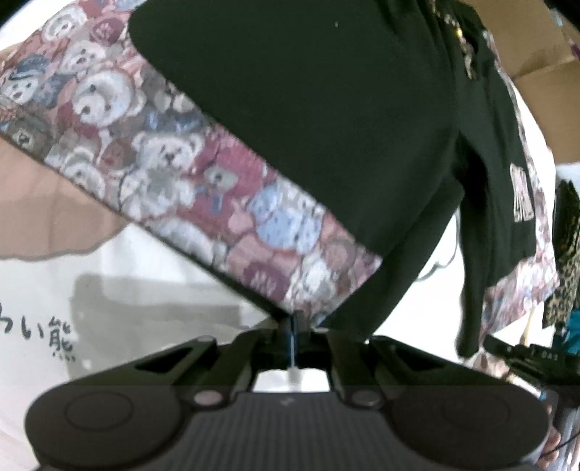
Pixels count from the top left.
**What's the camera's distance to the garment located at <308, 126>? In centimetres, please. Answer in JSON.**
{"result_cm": 17.5}

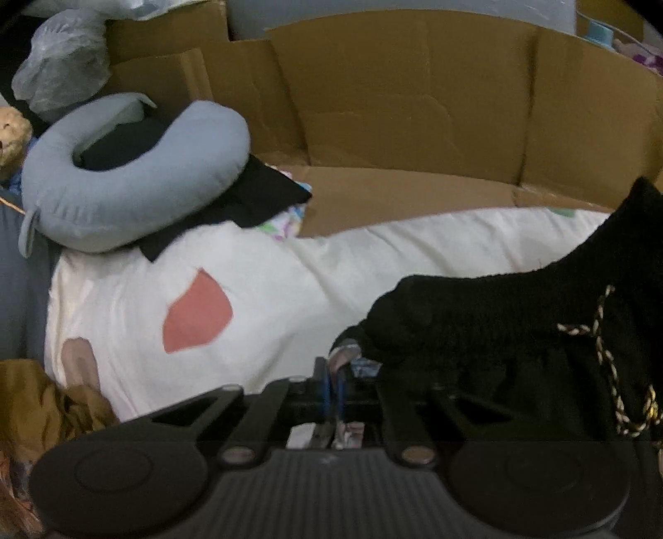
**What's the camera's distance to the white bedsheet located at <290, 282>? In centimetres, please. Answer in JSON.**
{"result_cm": 28.4}

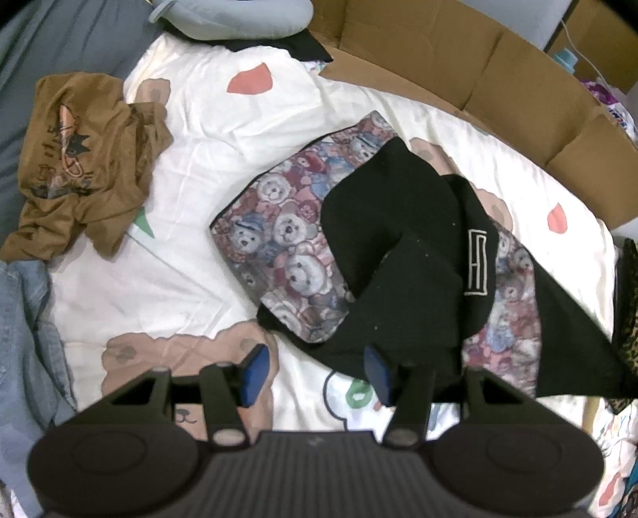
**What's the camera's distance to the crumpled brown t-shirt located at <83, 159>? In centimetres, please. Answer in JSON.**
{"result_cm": 27.1}

